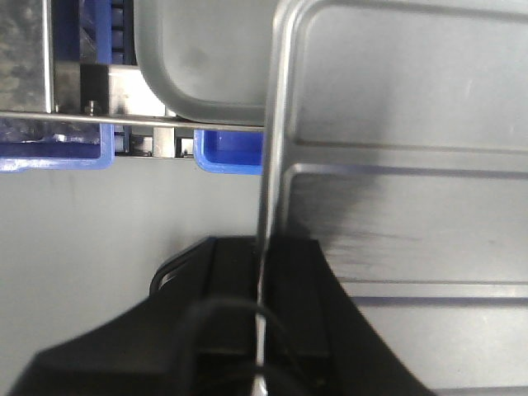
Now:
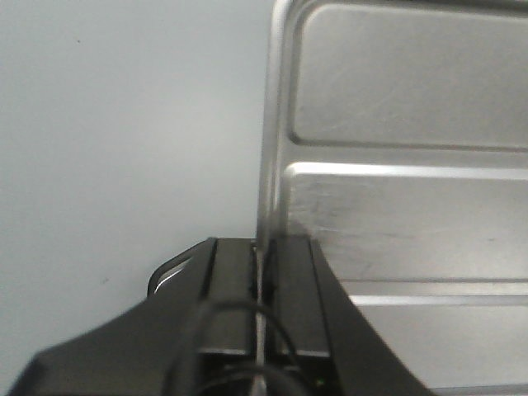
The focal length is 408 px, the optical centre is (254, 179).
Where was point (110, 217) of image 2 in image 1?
[111, 217]
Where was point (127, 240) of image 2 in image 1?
[128, 240]
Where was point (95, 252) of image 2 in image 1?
[96, 253]
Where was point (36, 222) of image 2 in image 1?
[38, 222]
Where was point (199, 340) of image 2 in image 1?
on the gripper
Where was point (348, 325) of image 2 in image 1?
on the gripper
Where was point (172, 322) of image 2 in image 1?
on the gripper
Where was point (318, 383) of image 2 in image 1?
on the gripper
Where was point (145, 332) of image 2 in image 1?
on the gripper
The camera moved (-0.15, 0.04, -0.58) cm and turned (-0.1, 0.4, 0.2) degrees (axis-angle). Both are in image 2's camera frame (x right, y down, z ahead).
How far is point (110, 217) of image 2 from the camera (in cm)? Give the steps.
Match in image 1: (111, 217)
Lens distortion: small
With the camera's turn undone = (111, 217) rotated by (0.1, -0.4, -0.2) degrees = (108, 217)
Parallax in x = 108 - 110 = -2 px, too small to triangulate
Depth by eye ~ 93.6 cm
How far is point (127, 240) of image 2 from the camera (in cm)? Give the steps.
Match in image 1: (128, 240)
Lens distortion: small
With the camera's turn undone = (128, 240) rotated by (0.1, -0.4, -0.2) degrees = (125, 240)
Parallax in x = 125 - 127 = -2 px, too small to triangulate
Depth by eye ~ 94.7 cm
